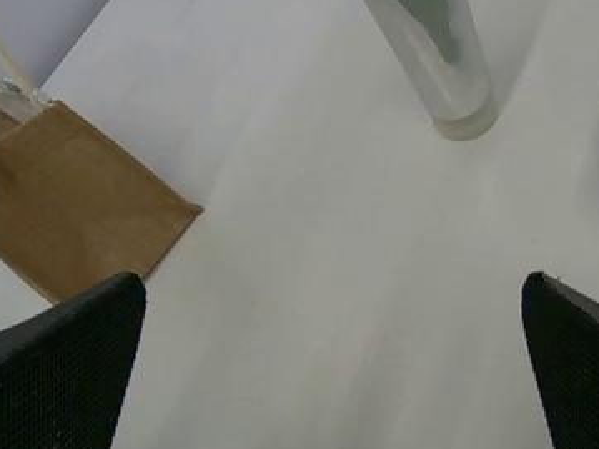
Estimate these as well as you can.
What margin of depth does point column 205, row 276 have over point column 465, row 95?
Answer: Approximately 0.078 m.
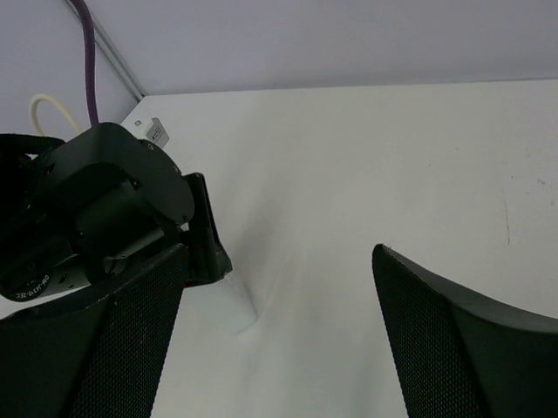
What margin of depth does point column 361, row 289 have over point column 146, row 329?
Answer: Approximately 0.326 m.
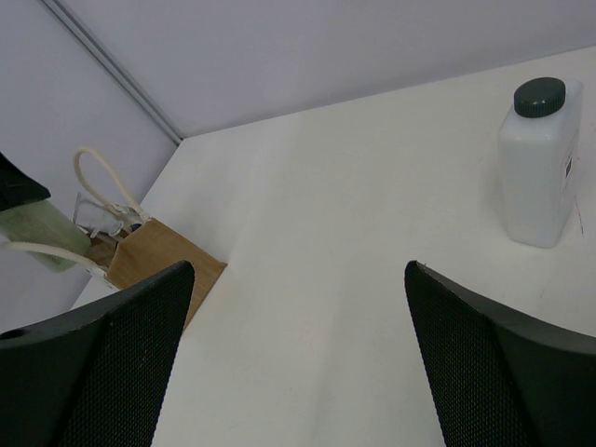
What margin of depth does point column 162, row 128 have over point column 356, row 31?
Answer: Approximately 0.362 m.
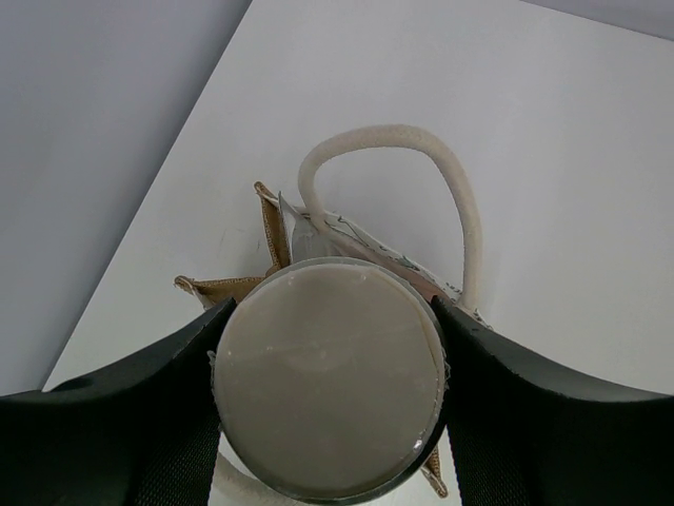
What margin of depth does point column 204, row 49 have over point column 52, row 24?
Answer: Approximately 0.176 m.
